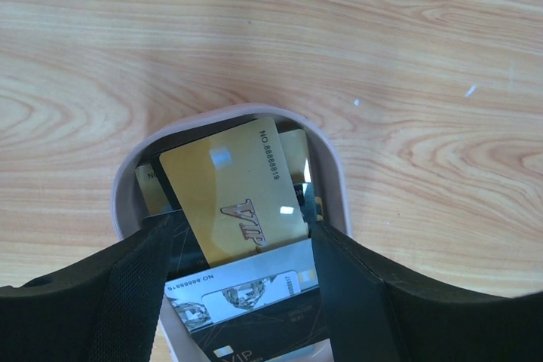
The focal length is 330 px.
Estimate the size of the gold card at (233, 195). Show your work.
True size ≈ 6.5 cm
Edge pixels: (214, 134), (252, 254)
Size in the image = √((252 − 214)² + (254 − 134)²) = 126 px
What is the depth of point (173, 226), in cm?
16.2
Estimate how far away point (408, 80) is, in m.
0.173
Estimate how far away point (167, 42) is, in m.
0.158
